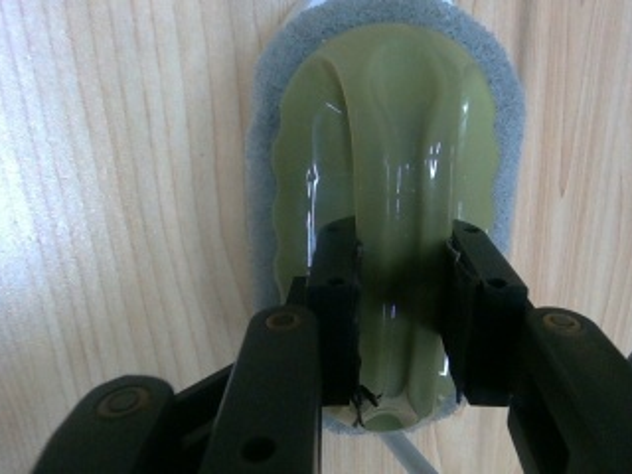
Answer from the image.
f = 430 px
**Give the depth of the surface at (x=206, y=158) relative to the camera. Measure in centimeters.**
14.9 cm

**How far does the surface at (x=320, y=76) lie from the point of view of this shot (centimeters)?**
9.5 cm

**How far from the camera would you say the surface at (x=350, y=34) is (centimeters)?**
9.8 cm

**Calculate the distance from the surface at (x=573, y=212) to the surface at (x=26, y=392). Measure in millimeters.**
253 mm

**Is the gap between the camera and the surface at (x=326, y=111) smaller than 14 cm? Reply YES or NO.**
YES

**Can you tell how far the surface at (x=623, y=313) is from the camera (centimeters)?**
26.2 cm

